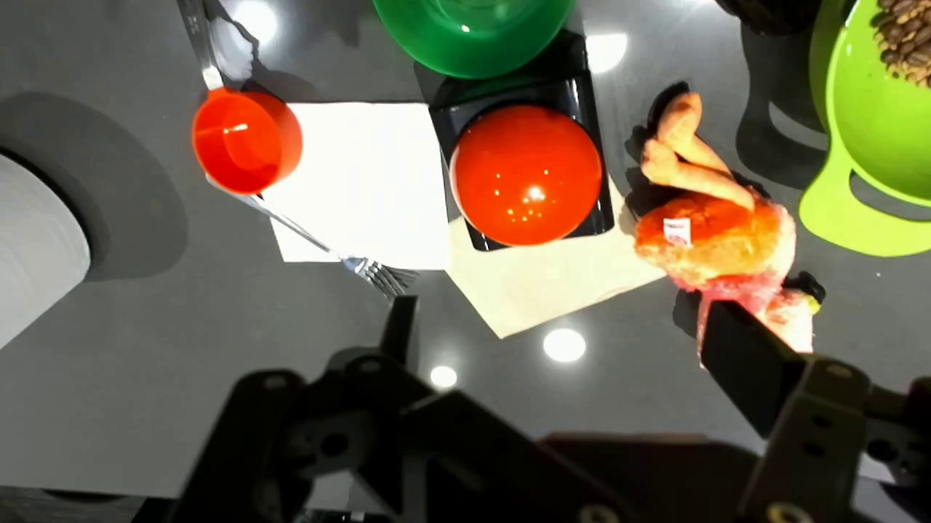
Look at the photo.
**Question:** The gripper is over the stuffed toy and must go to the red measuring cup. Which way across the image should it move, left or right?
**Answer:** left

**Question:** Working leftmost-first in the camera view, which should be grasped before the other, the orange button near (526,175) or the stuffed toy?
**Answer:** the orange button

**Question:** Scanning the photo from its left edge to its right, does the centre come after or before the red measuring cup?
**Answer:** after

